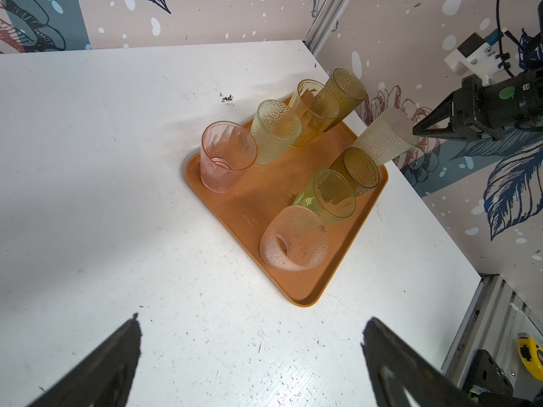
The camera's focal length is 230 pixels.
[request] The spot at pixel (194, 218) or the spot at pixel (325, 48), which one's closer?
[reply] spot at pixel (194, 218)
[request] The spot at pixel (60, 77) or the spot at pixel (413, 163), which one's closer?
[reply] spot at pixel (60, 77)
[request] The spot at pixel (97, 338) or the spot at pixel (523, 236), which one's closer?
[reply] spot at pixel (97, 338)
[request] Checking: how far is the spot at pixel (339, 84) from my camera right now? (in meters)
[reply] 0.422
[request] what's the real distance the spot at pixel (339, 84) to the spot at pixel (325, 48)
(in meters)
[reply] 0.344
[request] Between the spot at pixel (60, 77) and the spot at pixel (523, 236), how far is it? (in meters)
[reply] 0.888
